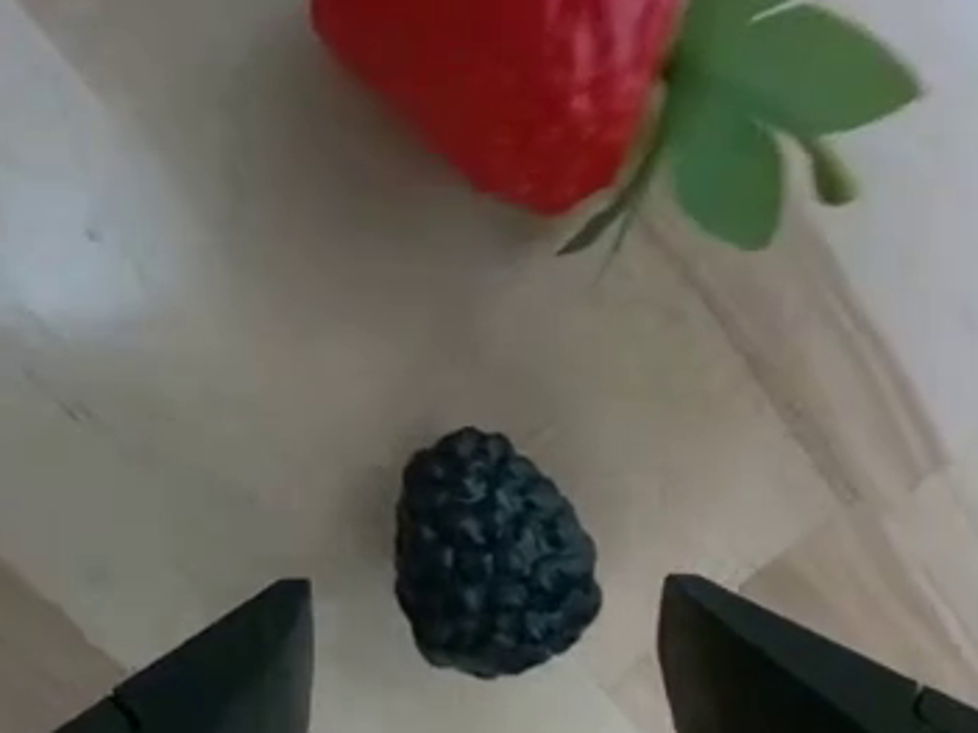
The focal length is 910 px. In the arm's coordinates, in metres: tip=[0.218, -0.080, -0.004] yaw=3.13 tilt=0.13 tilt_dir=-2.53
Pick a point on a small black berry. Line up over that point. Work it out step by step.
Small black berry: at (497, 558)
Where the gripper would land: (508, 626)
Offset right in the picture ≈ -0.004 m
Offset up in the picture ≈ 0.013 m
Picture right, in the arm's axes = (cos(yaw), sin(yaw)) = (cos(3.13), sin(3.13)) = (-1.000, 0.012)
Picture up, in the arm's axes = (-sin(yaw), cos(yaw)) = (-0.012, -1.000)
Move = offset right · picture right + offset up · picture up = -0.004 · (-1.000, 0.012) + 0.013 · (-0.012, -1.000) = (0.004, -0.013) m
Goal = tip + move = (0.218, -0.080) + (0.004, -0.013) = (0.222, -0.093) m
Length of the move = √(0.004² + (-0.013)²) = 0.014 m
Lined up before moving (within 0.02 m)? 0.014 < 0.02, so yes
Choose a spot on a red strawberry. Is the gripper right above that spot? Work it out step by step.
Red strawberry: at (511, 73)
Where the gripper would land: (508, 626)
Offset right in the picture ≈ -0.006 m
Offset up in the picture ≈ 0.059 m
Picture right, in the arm's axes = (cos(yaw), sin(yaw)) = (cos(3.13), sin(3.13)) = (-1.000, 0.012)
Picture up, in the arm's axes = (-sin(yaw), cos(yaw)) = (-0.012, -1.000)
Move = offset right · picture right + offset up · picture up = -0.006 · (-1.000, 0.012) + 0.059 · (-0.012, -1.000) = (0.005, -0.059) m
Goal = tip + move = (0.218, -0.080) + (0.005, -0.059) = (0.223, -0.139) m
Length of the move = √(0.005² + (-0.059)²) = 0.059 m
Lined up (within 0.02 m)? 0.059 ≥ 0.02, so no
